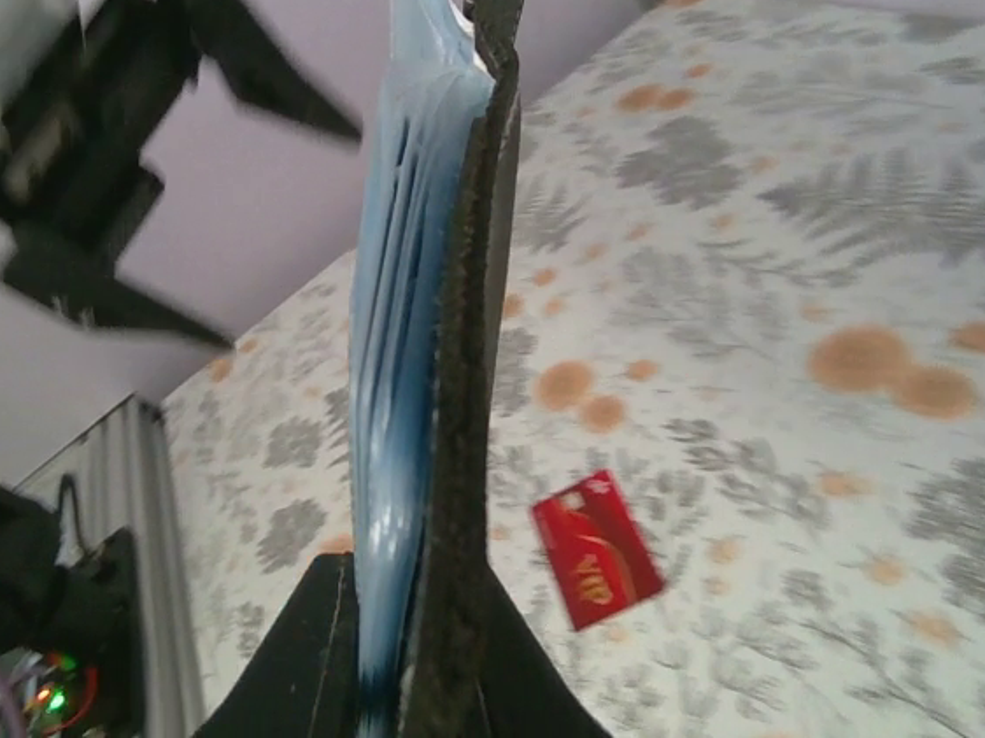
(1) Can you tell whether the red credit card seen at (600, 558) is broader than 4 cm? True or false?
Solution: True.
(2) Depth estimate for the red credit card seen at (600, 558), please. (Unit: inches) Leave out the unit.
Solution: 16.1
